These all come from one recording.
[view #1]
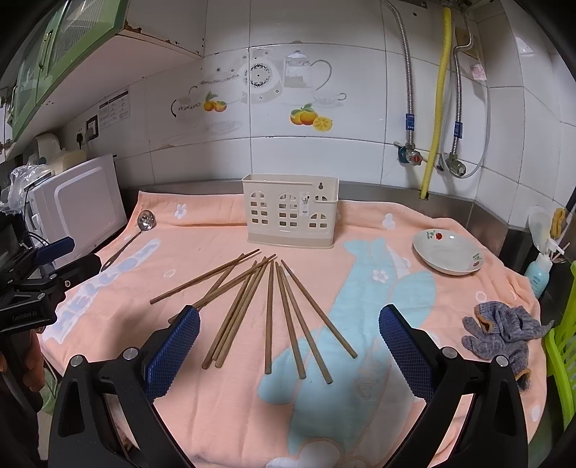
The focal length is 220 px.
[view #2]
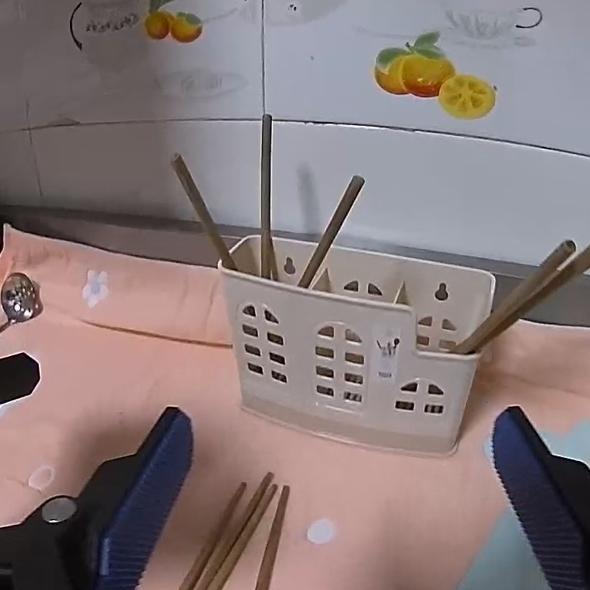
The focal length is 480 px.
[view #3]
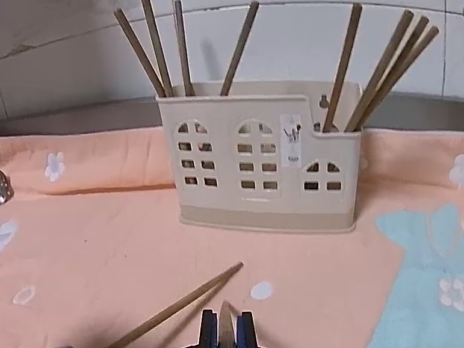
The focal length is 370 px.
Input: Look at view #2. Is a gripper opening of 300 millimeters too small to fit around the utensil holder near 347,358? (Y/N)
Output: N.
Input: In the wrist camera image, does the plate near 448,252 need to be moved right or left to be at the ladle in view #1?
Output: left
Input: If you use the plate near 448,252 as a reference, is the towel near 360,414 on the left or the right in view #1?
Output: left
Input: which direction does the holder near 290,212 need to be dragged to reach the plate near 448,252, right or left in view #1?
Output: right
